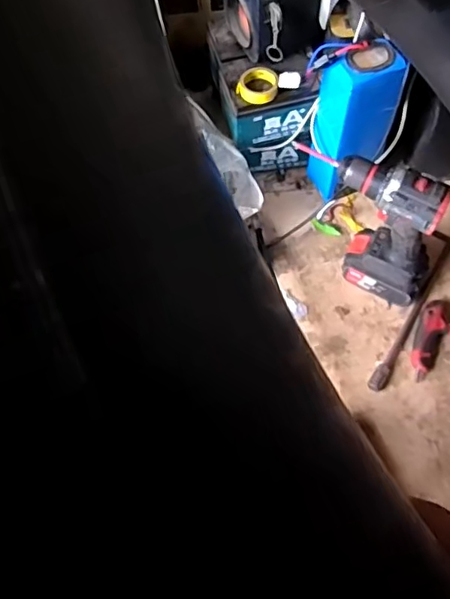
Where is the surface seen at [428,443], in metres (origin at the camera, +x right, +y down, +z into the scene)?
(0.273, 0.187, 0.820)

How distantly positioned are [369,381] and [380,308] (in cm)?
11.5

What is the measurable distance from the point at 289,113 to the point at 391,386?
0.424 m

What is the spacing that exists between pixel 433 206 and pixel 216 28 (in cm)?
46.4

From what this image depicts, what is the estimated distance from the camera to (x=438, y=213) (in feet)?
2.250

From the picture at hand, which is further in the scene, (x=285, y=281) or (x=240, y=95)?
(x=285, y=281)

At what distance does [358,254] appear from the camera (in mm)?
849

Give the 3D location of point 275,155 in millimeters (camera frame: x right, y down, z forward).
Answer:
(86, -244, 952)

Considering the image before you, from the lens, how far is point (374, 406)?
841 mm

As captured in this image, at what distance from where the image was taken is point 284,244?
93.7 centimetres

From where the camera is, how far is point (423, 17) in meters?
0.320

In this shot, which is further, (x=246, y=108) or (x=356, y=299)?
(x=356, y=299)

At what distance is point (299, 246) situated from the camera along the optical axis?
93.5 cm

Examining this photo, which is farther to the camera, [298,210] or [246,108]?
[298,210]

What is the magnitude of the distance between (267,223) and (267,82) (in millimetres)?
233

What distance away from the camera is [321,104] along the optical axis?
0.820 meters

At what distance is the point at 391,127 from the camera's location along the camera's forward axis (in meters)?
0.819

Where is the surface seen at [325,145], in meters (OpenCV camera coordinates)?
(0.155, -0.234, 0.861)

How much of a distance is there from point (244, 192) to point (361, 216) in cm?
20.6

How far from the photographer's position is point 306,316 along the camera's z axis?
893 millimetres

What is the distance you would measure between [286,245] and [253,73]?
0.909ft
